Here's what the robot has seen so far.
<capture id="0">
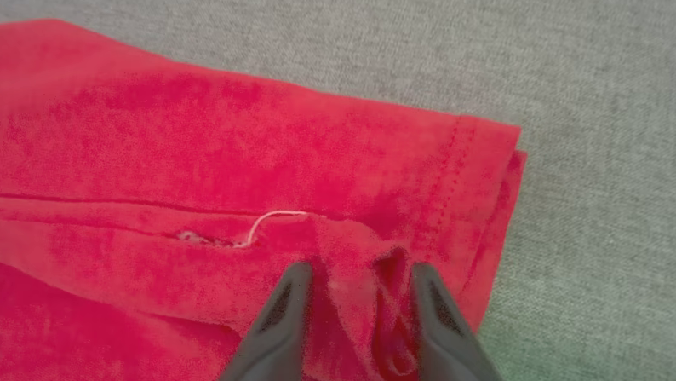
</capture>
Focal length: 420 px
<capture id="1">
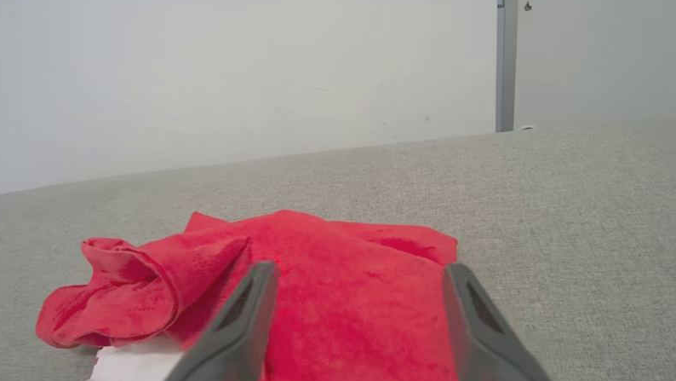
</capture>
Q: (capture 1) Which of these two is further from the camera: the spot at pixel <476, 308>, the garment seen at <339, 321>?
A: The garment seen at <339, 321>
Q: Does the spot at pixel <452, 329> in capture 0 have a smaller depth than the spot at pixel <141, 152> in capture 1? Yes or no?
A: Yes
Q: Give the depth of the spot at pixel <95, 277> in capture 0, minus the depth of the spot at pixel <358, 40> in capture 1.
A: -47.5cm
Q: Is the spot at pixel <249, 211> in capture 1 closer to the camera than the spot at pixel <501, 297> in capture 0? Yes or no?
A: No
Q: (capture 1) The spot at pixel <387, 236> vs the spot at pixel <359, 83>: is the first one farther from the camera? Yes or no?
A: No
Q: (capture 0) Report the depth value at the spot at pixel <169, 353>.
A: About 11.6cm
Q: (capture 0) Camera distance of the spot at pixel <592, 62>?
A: About 13.9cm
